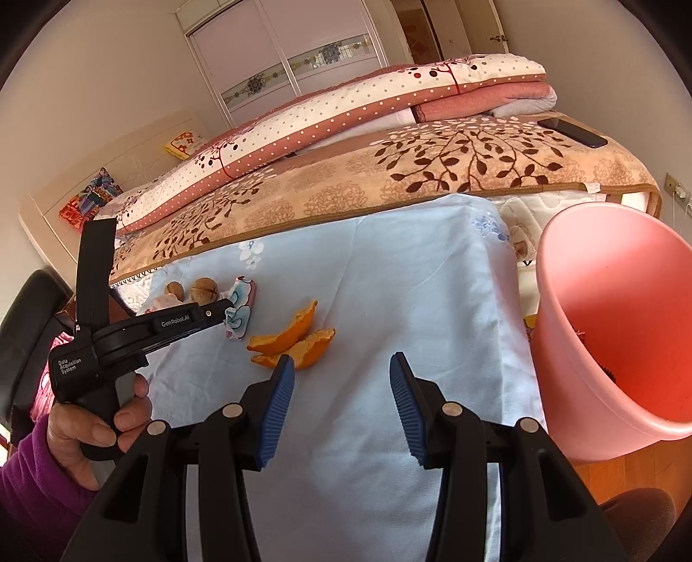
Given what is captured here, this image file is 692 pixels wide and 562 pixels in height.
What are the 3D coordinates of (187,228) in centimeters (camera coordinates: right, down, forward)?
(-37.4, -15.8, 54.7)

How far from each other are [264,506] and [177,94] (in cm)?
278.8

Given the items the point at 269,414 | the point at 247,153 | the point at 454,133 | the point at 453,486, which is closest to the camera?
the point at 453,486

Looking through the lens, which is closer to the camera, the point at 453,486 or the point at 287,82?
the point at 453,486

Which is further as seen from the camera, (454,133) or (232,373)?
(454,133)

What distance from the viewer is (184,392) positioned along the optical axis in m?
0.217

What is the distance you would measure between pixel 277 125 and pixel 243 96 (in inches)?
94.74

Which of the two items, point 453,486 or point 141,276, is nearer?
point 453,486

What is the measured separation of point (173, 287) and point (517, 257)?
0.565 metres

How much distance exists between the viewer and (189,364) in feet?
0.792

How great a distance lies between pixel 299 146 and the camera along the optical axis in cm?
57.1

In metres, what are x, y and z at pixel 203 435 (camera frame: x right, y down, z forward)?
(-0.041, 0.042, 0.062)

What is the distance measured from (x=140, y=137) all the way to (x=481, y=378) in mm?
2200

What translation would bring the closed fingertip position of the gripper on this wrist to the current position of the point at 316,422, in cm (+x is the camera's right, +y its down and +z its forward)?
(-1.9, 4.9, 3.3)

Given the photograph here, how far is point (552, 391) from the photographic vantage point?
132mm

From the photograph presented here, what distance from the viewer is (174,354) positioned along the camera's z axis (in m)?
0.260

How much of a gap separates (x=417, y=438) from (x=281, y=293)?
0.219m

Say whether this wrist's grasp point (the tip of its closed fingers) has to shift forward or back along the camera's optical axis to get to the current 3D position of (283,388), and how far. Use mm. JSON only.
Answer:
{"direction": "back", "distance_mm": 30}

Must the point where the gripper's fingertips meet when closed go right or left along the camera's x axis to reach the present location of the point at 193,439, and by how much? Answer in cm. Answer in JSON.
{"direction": "left", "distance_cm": 4.9}

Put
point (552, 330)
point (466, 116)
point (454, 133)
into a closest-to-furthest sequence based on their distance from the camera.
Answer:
1. point (552, 330)
2. point (454, 133)
3. point (466, 116)

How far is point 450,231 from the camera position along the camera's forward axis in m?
0.233

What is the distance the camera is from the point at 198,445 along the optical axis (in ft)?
0.210

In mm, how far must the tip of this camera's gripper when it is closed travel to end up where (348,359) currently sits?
62

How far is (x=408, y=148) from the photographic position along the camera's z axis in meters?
0.402

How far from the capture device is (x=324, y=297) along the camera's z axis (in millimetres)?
244

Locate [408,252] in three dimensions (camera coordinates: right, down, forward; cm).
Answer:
(6.0, -3.9, 24.4)

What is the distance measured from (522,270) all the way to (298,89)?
258.9cm
